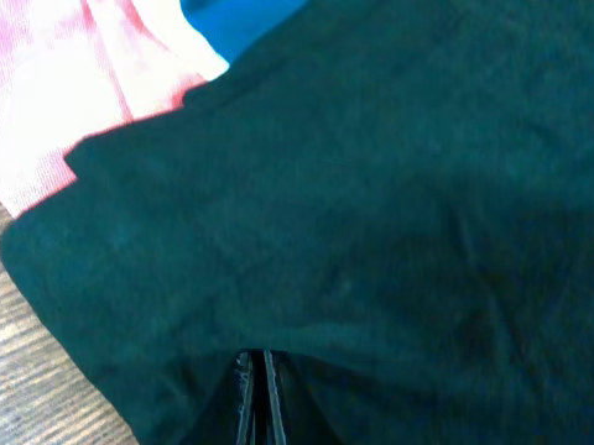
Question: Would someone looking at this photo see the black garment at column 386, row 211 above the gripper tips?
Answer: yes

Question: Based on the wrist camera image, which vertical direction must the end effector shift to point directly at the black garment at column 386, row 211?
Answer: up

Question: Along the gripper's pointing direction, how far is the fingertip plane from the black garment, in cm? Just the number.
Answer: 5.1

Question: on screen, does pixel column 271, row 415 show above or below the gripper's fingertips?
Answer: below

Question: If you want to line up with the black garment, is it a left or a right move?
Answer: right

